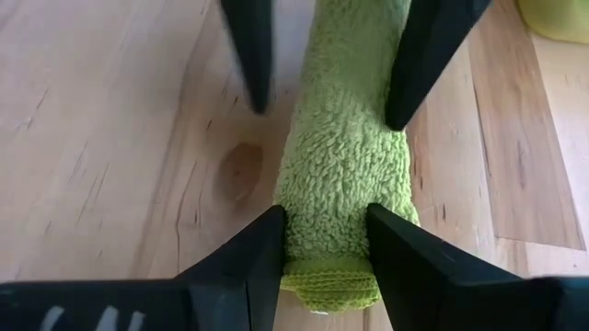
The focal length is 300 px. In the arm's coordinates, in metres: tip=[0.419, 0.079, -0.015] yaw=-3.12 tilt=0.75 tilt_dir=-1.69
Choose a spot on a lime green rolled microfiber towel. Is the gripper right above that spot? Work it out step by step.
Lime green rolled microfiber towel: at (342, 175)
Going straight down, the gripper lands at: (325, 217)
Gap right in the image ≈ 0.004 m
Gap up in the image ≈ 0.012 m
Image right, in the arm's axes = (cos(yaw), sin(yaw)) = (cos(-3.12), sin(-3.12)) = (-1.000, -0.022)
Image up, in the arm's axes = (-sin(yaw), cos(yaw)) = (0.022, -1.000)
Move = gap right * image right + gap up * image up = 0.004 * (-1.000, -0.022) + 0.012 * (0.022, -1.000) = (-0.004, -0.012) m
New position = tip + move = (0.419, 0.079) + (-0.004, -0.012) = (0.415, 0.067) m
Distance to move = sqrt((-0.004)^2 + (-0.012)^2) = 0.013 m
Lined up (within 0.02 m)? 0.013 < 0.02, so yes
